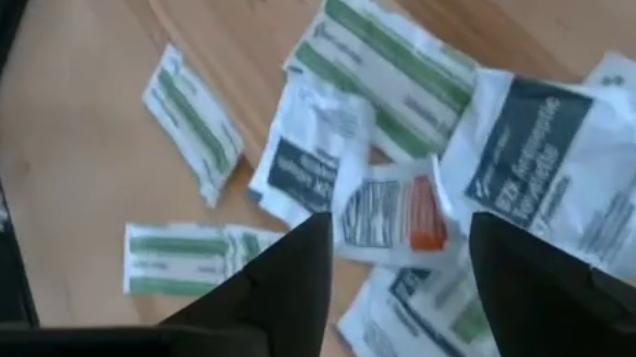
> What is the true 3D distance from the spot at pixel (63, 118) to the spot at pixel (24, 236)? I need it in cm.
About 10.4 centimetres.
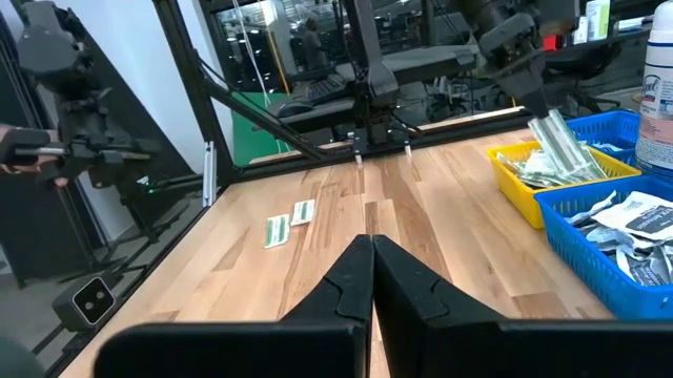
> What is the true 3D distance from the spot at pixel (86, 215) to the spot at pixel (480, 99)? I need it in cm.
About 340.4 centimetres.
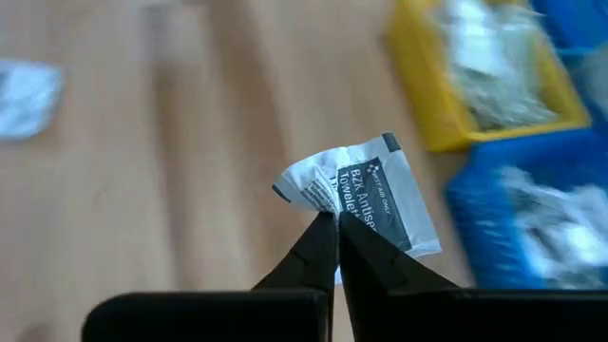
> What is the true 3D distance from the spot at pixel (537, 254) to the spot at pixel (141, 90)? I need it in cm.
About 27.4 centimetres.
